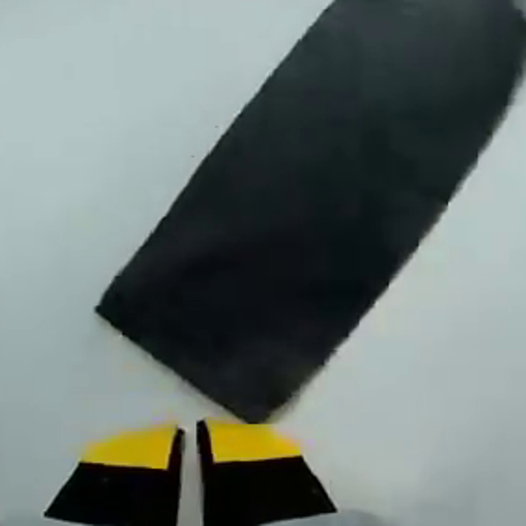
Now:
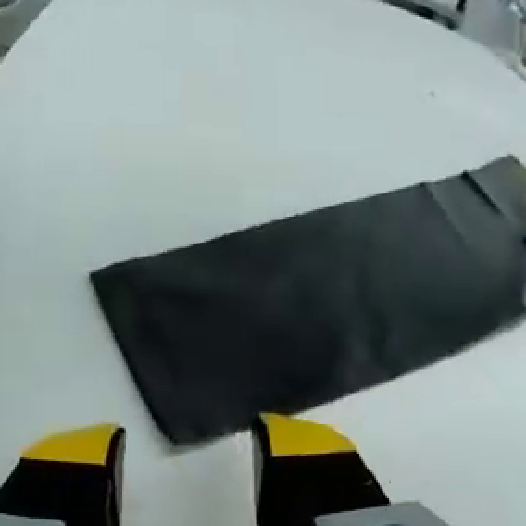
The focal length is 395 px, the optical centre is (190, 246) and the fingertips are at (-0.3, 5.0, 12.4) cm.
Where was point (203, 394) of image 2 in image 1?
[260, 356]
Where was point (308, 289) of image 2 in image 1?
[305, 172]
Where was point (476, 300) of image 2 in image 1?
[480, 56]
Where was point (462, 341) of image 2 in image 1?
[496, 107]
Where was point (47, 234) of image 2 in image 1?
[48, 296]
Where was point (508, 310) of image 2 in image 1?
[519, 39]
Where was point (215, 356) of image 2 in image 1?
[252, 307]
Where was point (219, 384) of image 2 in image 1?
[271, 334]
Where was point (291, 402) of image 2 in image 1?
[356, 307]
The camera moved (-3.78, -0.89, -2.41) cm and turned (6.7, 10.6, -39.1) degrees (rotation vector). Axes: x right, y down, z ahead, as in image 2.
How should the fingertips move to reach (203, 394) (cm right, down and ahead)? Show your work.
Match in image 1: (260, 356)
Lens distortion: small
Without the rotation = (260, 356) rotated by (-6.7, -10.6, 39.1) degrees = (89, 401)
Shift in x = 89 - 203 = -114 px
Pixels from centre = 89 - 190 = -101 px
Depth = (focal length · move right - pixels from centre · move ahead) / shift = (395 · (-3.78) - (-101) · (-2.41)) / (-114) = (-1493.1 - 243.41) / (-114) = -1736.51 / (-114) = 15.2 cm
Right of the camera ≈ 0.5 cm
Down from the camera ≈ 6.0 cm
From the fingertips = (right, down, depth) - fingertips = (0.5, 6.0, 15.2) - (-0.3, 5.0, 12.4) = (0.8, 1.0, 2.8) cm
Between the fingers? no
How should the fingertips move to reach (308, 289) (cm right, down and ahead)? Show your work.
Match in image 1: (305, 172)
Lens distortion: small
Without the rotation = (305, 172) rotated by (-6.7, -10.6, 39.1) degrees = (239, 279)
Shift in x = 239 - 308 = -69 px
Pixels from centre = 239 - 190 = 49 px
Depth = (focal length · move right - pixels from centre · move ahead) / shift = (395 · (-3.78) - 49 · (-2.41)) / (-69) = (-1493.1 - (-118.09)) / (-69) = -1375.01 / (-69) = 19.9 cm
Right of the camera ≈ 6.2 cm
Down from the camera ≈ 2.3 cm
From the fingertips = (right, down, depth) - fingertips = (6.2, 2.3, 19.9) - (-0.3, 5.0, 12.4) = (6.5, -2.7, 7.5) cm
Between the fingers? no
